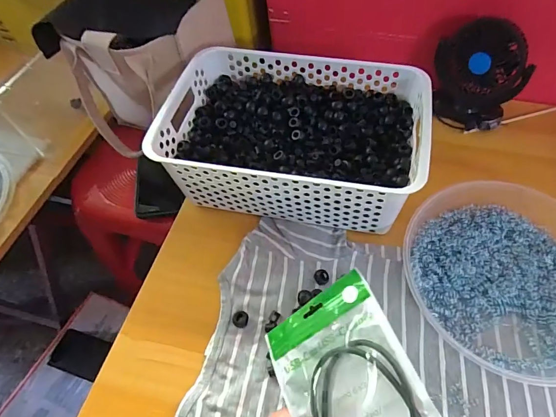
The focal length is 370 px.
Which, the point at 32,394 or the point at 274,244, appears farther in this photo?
the point at 32,394

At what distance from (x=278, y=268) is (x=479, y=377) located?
238 mm

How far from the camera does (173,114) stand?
1.510 feet

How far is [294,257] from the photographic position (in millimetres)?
444

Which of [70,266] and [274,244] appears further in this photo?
[70,266]

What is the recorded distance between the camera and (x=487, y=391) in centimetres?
35.2

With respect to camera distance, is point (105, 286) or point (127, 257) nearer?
point (127, 257)

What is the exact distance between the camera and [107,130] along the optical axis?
1.959 feet

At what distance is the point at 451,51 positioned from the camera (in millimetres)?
499

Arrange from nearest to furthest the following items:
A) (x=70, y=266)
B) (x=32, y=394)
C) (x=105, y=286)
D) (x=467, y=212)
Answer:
1. (x=467, y=212)
2. (x=32, y=394)
3. (x=70, y=266)
4. (x=105, y=286)

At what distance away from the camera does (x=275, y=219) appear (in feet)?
1.56

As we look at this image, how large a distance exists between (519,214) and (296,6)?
46.2cm

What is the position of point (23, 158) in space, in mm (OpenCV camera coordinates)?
(-414, -82, 633)

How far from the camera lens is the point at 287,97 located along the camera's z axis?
0.49 metres

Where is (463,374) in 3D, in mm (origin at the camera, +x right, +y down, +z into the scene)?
(189, 169, 362)

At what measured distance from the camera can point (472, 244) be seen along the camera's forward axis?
41.6 cm

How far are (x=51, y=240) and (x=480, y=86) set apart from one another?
91.2 centimetres

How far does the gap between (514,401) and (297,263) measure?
259mm

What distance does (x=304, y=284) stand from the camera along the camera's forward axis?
42.9cm

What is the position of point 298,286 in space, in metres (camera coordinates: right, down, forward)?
(0.025, 0.091, 0.427)

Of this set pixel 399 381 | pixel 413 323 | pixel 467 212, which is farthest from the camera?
pixel 467 212

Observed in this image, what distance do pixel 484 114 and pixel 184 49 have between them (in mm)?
448

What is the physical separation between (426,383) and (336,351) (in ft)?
0.40
